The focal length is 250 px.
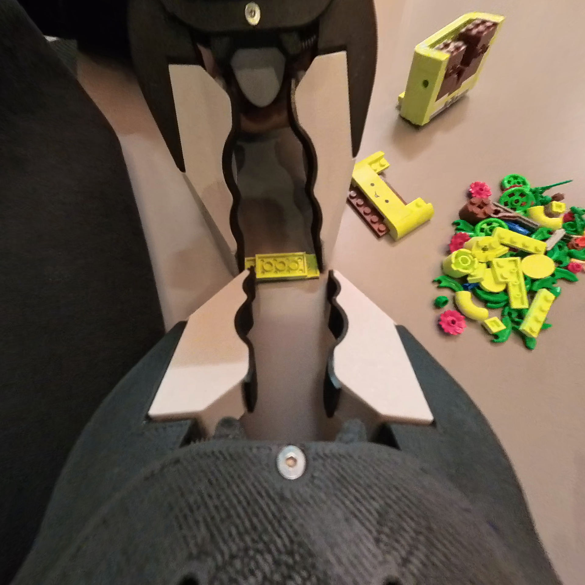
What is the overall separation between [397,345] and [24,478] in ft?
0.426

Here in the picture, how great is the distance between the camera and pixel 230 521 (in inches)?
1.66

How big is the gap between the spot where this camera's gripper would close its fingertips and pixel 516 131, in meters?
0.217

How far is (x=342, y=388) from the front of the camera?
7.0 centimetres

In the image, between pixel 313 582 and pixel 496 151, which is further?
pixel 496 151

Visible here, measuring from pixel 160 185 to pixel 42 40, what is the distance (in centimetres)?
9.4

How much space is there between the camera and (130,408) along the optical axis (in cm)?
6.4

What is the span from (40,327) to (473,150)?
286mm

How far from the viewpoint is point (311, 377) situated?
14.3cm

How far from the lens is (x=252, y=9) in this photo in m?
0.093

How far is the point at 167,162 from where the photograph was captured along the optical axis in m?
0.185

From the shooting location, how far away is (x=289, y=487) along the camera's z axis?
46 millimetres

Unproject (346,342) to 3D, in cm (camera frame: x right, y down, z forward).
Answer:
(1.8, 1.7, 8.4)

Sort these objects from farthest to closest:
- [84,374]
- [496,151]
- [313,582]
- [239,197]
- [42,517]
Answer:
[496,151] → [239,197] → [84,374] → [42,517] → [313,582]

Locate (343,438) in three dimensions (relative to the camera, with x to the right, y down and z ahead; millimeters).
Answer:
(12, 34, 57)

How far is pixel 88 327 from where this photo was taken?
11.0 cm

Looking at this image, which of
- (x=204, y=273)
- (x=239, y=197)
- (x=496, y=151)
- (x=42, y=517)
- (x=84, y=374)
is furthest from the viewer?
(x=496, y=151)

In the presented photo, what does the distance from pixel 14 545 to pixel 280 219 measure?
0.584ft

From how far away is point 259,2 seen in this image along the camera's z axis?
0.093 m

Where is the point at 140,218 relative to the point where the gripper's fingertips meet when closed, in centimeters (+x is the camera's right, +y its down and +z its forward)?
(-10.6, -3.7, 1.8)

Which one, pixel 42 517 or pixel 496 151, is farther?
pixel 496 151

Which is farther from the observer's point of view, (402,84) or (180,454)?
(402,84)

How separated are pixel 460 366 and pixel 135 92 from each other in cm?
31.8

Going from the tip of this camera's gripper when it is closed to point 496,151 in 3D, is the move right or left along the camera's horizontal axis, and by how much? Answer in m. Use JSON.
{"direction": "right", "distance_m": 0.158}

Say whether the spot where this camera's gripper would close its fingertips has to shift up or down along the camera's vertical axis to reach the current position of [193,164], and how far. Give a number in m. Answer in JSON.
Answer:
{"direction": "up", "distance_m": 0.047}

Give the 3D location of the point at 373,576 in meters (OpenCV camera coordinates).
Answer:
(0.012, 0.043, 0.037)

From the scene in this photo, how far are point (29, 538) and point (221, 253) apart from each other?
140 mm
